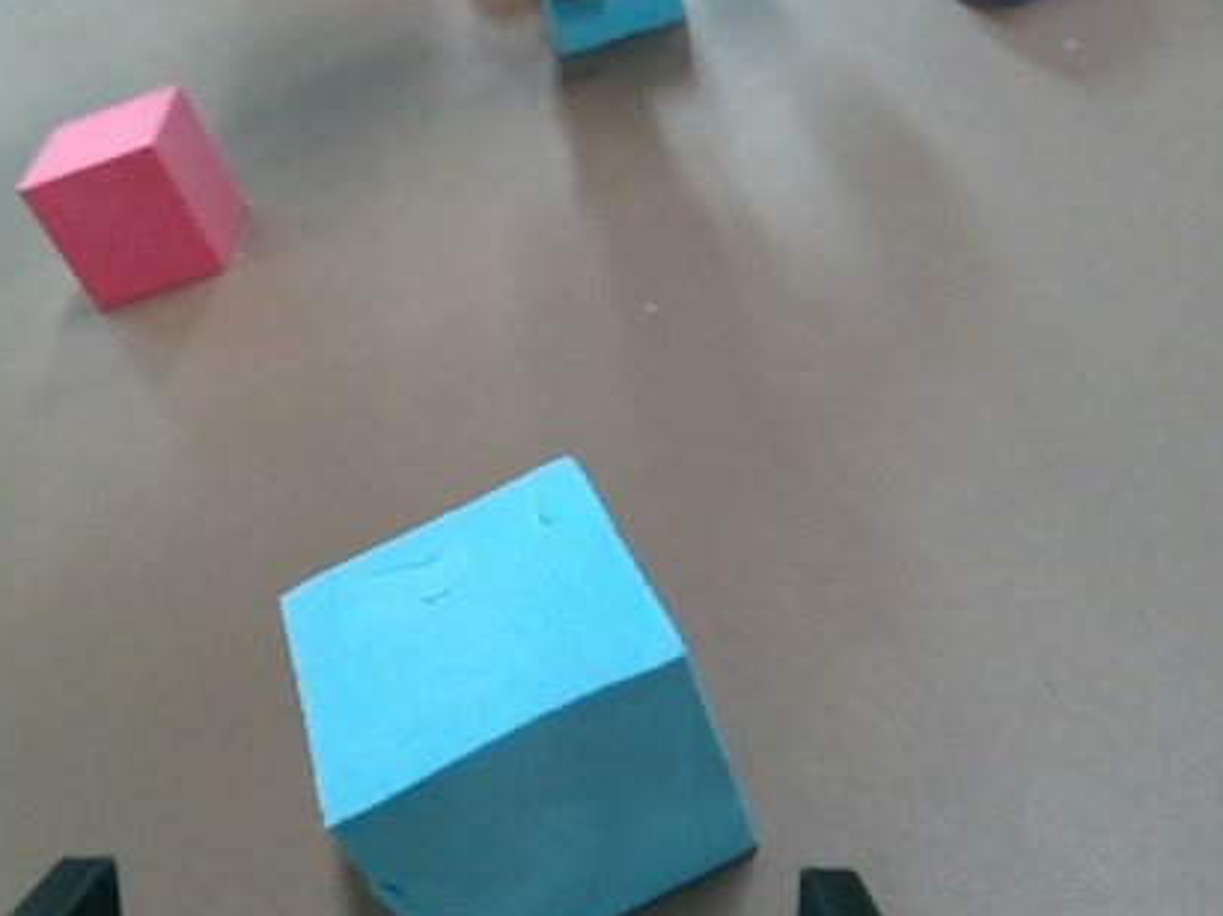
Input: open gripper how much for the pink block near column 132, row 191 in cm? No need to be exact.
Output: about 8 cm
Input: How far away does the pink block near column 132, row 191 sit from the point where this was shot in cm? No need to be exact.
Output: about 45 cm
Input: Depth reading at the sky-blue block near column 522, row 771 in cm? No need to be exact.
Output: about 19 cm
